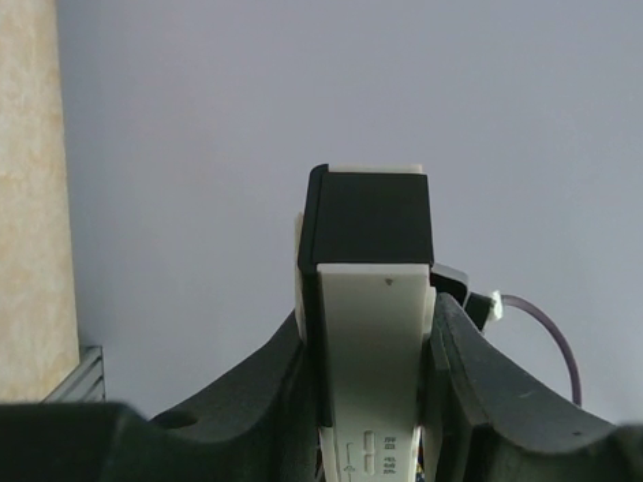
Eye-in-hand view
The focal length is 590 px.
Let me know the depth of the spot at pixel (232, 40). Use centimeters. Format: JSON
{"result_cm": 80.2}
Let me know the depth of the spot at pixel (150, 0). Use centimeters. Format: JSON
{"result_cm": 79.2}
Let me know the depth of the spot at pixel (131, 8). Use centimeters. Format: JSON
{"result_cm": 79.3}
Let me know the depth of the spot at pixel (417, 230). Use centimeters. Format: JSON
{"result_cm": 10.4}
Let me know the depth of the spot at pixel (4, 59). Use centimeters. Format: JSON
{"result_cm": 61.6}
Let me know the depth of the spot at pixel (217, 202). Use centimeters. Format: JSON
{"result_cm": 84.3}
